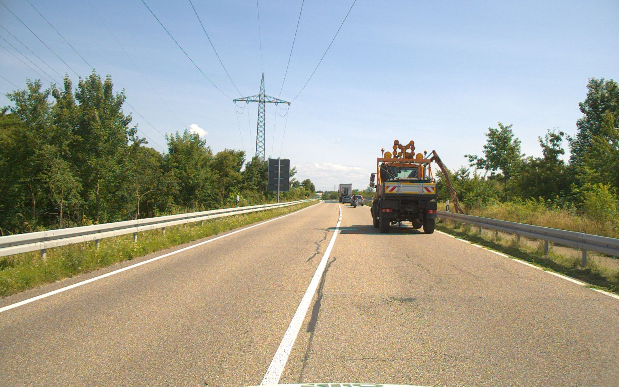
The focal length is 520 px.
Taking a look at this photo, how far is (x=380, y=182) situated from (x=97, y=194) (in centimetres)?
2024

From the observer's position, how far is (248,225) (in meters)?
24.2

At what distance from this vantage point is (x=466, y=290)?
27.7 feet

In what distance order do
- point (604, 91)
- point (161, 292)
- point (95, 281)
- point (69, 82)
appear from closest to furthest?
point (161, 292), point (95, 281), point (69, 82), point (604, 91)

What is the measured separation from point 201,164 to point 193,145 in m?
1.69

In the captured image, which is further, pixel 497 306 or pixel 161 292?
pixel 161 292

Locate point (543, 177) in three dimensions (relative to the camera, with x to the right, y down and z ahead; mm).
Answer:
(15972, -833, 36356)

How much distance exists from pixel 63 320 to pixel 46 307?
0.91m

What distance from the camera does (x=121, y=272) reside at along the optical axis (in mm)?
9813

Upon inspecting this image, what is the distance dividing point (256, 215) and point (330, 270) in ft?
58.6

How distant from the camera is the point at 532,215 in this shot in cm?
2481

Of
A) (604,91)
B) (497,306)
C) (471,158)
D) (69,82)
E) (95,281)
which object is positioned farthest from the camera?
(471,158)

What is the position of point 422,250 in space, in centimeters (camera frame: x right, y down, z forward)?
(298, 159, 1438)

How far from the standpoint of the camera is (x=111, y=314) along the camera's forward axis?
21.7 feet

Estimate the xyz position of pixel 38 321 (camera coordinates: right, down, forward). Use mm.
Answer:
(-3221, 1463, 6080)

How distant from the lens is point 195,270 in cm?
1029

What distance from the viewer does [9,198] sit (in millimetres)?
24939

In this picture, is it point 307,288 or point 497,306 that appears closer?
point 497,306

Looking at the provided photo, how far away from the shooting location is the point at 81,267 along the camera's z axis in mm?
9514

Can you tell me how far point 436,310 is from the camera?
6.98 meters

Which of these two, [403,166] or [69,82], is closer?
[403,166]

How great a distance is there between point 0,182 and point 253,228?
1228 centimetres

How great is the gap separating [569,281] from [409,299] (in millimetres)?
3533
